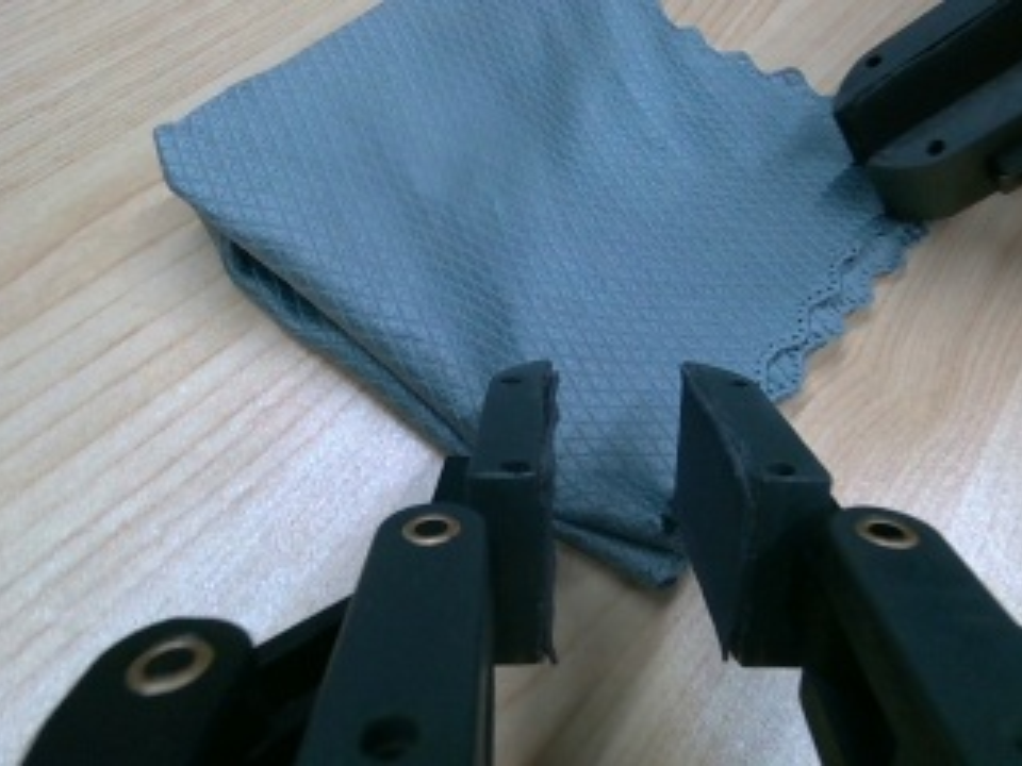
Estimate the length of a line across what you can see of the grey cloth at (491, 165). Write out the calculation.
Physical span ≈ 11.5 cm
Opposite edges: (323, 40), (795, 391)
Span in pixels = sqrt((795 - 323)^2 + (391 - 40)^2) = 588 px
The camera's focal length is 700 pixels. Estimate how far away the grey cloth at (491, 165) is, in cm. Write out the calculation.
Depth = focal length * physical span / span in pixels = 700 * 11.5 / 588 = 13.7 cm
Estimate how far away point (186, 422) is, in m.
0.12
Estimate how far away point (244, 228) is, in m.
0.10
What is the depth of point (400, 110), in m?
0.14
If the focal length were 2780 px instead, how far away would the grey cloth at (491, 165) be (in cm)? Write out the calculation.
Depth = focal length * physical span / span in pixels = 2780 * 11.5 / 588 = 54.4 cm
